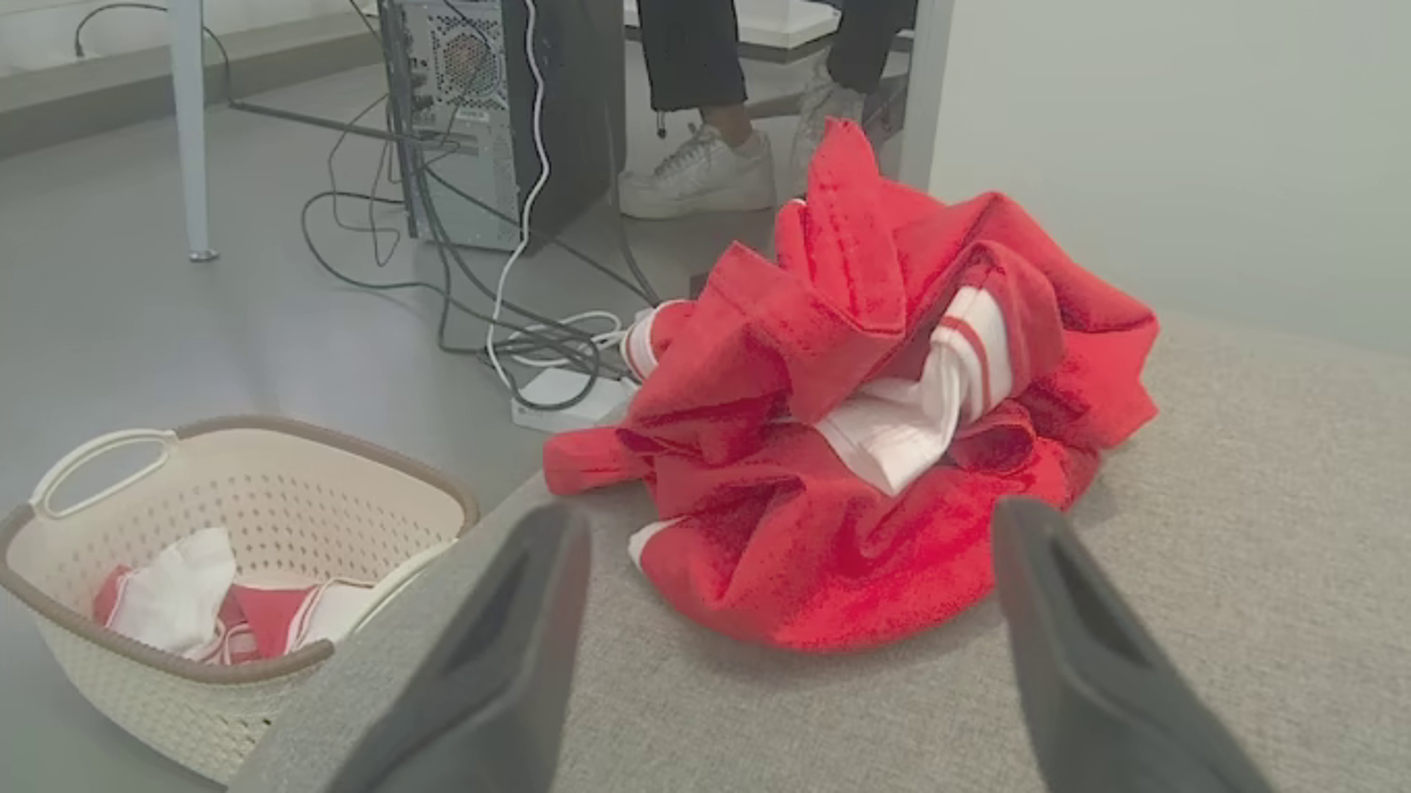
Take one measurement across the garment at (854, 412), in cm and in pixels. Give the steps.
True size ~ 17.1 cm
Edge pixels: (673, 604), (1035, 222)
Size in the image = sqrt((1035 - 673)**2 + (604 - 222)**2) = 526 px
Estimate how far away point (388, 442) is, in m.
1.153
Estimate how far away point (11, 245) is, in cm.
159.1
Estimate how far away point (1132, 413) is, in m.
0.346
